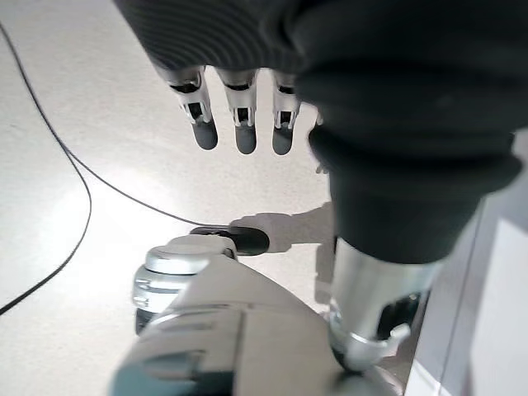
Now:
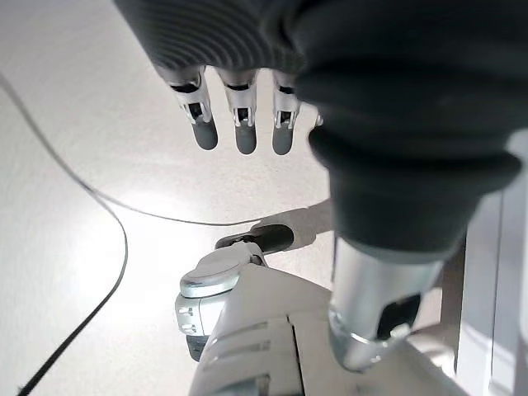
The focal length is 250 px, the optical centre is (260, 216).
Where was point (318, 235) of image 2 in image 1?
[293, 245]
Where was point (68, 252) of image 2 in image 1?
[33, 213]
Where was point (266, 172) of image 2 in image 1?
[255, 174]
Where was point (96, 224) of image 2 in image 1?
[70, 191]
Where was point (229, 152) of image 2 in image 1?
[222, 146]
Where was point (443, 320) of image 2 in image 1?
[398, 354]
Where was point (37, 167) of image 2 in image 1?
[20, 120]
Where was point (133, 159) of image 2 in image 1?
[122, 133]
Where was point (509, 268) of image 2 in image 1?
[468, 314]
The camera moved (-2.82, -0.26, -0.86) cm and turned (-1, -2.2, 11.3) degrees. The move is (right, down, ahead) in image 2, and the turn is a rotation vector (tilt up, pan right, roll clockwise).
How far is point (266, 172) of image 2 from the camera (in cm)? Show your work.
Same point in image 1: (255, 174)
Lens distortion: small
Corrected for the turn = (255, 174) rotated by (1, 2.2, -11.3) degrees = (256, 170)
Shift in x = 256 - 266 = -10 px
Pixels from centre = 256 - 260 = -4 px
Depth = (focal length * move right - pixels from centre * move ahead) / shift = (250 * (-2.82) - (-4) * (-0.86)) / (-10) = (-705 - 3.44) / (-10) = -708.44 / (-10) = 70.8 cm
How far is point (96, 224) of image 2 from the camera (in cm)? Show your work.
Same point in image 1: (70, 191)
Lens distortion: small
Corrected for the turn = (70, 191) rotated by (1, 2.2, -11.3) degrees = (83, 223)
Shift in x = 83 - 96 = -13 px
Pixels from centre = 83 - 260 = -177 px
Depth = (focal length * move right - pixels from centre * move ahead) / shift = (250 * (-2.82) - (-177) * (-0.86)) / (-13) = (-705 - 152.22) / (-13) = -857.22 / (-13) = 65.9 cm
